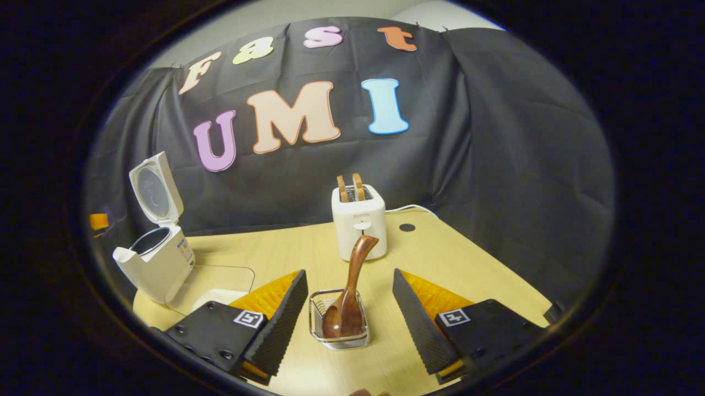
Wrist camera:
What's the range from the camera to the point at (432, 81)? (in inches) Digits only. 10.8
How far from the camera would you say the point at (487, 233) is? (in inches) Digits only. 12.8
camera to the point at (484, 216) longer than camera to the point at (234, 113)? yes
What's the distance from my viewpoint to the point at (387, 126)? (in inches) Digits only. 11.9
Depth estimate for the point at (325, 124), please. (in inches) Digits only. 11.4
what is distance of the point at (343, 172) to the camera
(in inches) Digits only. 12.8
